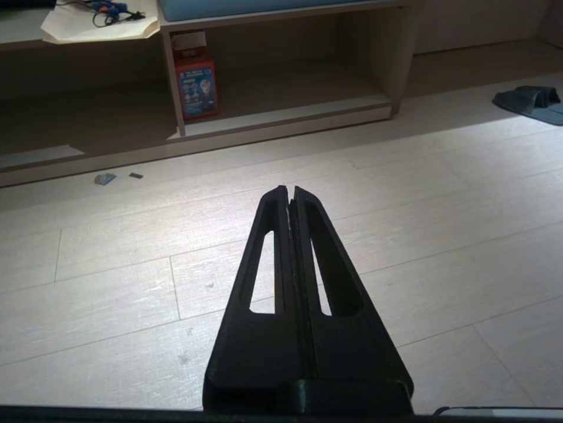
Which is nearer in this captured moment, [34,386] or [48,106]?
[34,386]

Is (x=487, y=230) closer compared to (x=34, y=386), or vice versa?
(x=34, y=386)

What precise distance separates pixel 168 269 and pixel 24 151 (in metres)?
0.69

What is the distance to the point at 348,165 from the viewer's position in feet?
4.21

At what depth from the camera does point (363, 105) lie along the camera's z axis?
4.710ft

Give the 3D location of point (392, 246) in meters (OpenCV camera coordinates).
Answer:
(0.288, 0.091, 1.022)

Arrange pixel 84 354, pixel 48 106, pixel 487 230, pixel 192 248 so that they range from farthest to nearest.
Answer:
pixel 48 106 → pixel 487 230 → pixel 192 248 → pixel 84 354

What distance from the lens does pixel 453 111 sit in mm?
1567

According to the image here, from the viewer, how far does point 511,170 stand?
128.3 centimetres

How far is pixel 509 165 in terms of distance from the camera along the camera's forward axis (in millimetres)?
1305

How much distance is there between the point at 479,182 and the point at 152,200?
1013mm

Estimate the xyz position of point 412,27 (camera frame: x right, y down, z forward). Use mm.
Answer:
(429, -605, 1288)

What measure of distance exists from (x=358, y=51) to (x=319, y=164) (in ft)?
2.02

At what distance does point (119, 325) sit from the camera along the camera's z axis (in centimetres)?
82.2

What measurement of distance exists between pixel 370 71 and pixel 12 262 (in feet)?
4.57

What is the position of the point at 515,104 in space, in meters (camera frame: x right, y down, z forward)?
(0.921, -0.422, 1.567)

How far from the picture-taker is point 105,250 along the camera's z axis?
97.6cm

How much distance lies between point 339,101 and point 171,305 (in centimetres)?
97.9

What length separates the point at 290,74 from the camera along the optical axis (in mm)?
1607

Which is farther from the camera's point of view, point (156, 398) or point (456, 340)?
point (456, 340)

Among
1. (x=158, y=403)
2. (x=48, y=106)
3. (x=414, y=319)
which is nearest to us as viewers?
(x=158, y=403)

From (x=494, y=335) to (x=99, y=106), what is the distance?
141.7 centimetres

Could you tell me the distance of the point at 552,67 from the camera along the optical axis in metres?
1.89
